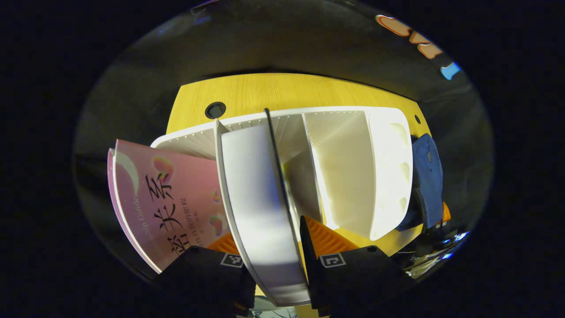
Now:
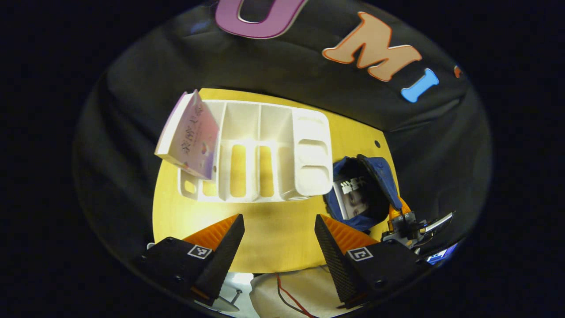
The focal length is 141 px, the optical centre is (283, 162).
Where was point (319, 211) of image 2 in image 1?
hidden
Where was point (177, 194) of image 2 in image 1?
hidden
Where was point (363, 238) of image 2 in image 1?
on the gripper
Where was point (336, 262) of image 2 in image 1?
on the gripper
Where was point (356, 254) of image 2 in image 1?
on the gripper
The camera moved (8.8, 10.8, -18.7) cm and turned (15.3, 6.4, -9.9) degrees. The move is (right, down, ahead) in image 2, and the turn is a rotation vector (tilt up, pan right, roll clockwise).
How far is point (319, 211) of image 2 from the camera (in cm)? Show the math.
In image 1: hidden, so can't triangulate
Estimated depth ≈ 43.2 cm
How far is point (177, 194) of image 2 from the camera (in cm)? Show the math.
In image 1: hidden, so can't triangulate
Estimated depth ≈ 30.7 cm
